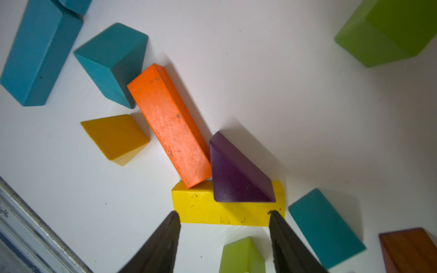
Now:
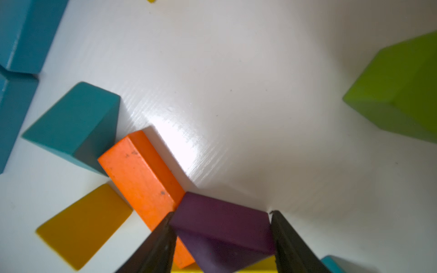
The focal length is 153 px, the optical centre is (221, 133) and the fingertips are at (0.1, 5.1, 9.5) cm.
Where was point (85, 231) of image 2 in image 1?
[115, 139]
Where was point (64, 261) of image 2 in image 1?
[100, 150]
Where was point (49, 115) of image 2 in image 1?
[93, 42]
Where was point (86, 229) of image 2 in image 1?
[115, 138]
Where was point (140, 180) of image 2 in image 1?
[161, 104]
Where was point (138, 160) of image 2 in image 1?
[160, 86]
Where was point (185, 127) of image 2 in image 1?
[199, 69]
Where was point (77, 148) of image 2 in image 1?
[114, 65]
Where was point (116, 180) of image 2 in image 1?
[140, 103]
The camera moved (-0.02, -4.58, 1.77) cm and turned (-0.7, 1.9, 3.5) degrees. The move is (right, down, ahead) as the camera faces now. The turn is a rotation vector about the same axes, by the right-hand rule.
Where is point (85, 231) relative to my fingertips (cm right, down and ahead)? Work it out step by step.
In image 1: (115, 139)
Lens distortion: small
Without the rotation = (115, 139) rotated by (0.7, -1.9, -3.5) degrees = (108, 144)
Shift in y = 144 - 231 = -87 px
Pixels from centre = 144 - 133 = 11 px
Depth = (focal length × move down - pixels from centre × move ahead) / shift = (153 × (-4.58) - 11 × 1.77) / (-87) = (-700.74 - 19.47) / (-87) = -720.21 / (-87) = 8.3 cm
Right of the camera ≈ -7.4 cm
Down from the camera ≈ 4.9 cm
Offset = (right, down, depth) - fingertips = (-7.4, 4.9, 8.3) - (0.1, 5.1, 9.5) = (-7.5, -0.2, -1.2) cm
Between the fingers? no
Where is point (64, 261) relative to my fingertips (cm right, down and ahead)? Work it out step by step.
In image 1: (100, 150)
Lens distortion: small
Without the rotation = (100, 150) rotated by (0.7, -1.9, -3.5) degrees = (93, 156)
Shift in y = 156 - 261 = -105 px
Pixels from centre = 156 - 133 = 23 px
Depth = (focal length × move down - pixels from centre × move ahead) / shift = (153 × (-4.58) - 23 × 1.77) / (-105) = (-700.74 - 40.71) / (-105) = -741.45 / (-105) = 7.1 cm
Right of the camera ≈ -7.2 cm
Down from the camera ≈ 5.5 cm
Offset = (right, down, depth) - fingertips = (-7.2, 5.5, 7.1) - (0.1, 5.1, 9.5) = (-7.3, 0.4, -2.4) cm
Between the fingers? no
